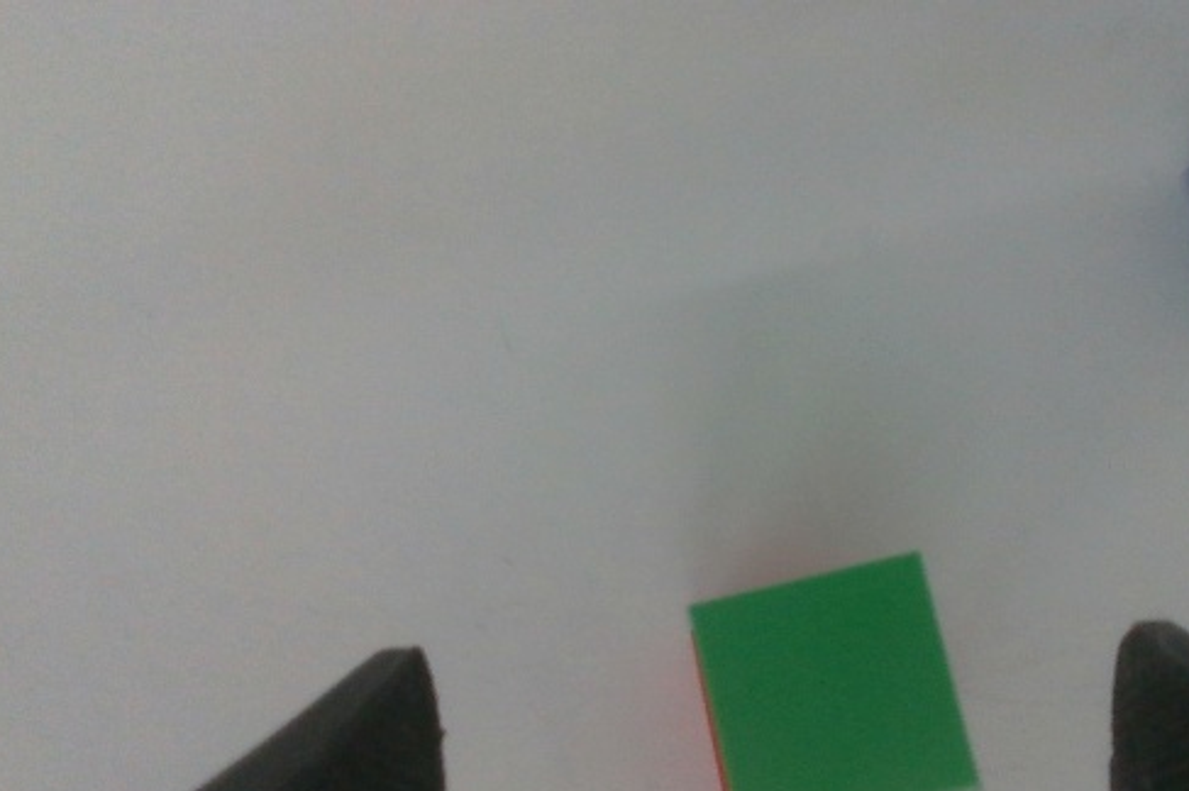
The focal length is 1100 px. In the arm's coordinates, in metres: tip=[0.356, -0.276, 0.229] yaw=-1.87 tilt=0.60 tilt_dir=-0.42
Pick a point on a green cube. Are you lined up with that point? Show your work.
Green cube: pixel (831, 697)
Spot straight below the gripper: (740, 718)
Gap right in the picture ≈ 0.017 m
Gap up in the picture ≈ 0.004 m
Picture right, in the arm's axes = (cos(yaw), sin(yaw)) = (cos(-1.87), sin(-1.87)) = (-0.295, -0.956)
Picture up, in the arm's axes = (-sin(yaw), cos(yaw)) = (0.956, -0.295)
Move = gap right * picture right + gap up * picture up = 0.017 * (-0.295, -0.956) + 0.004 * (0.956, -0.295) = (-0.001, -0.017) m
Goal = tip + move = (0.356, -0.276) + (-0.001, -0.017) = (0.355, -0.293) m
Distance to move = sqrt((-0.001)^2 + (-0.017)^2) = 0.017 m
Lined up (within 0.02 m)? 0.017 < 0.02, so yes
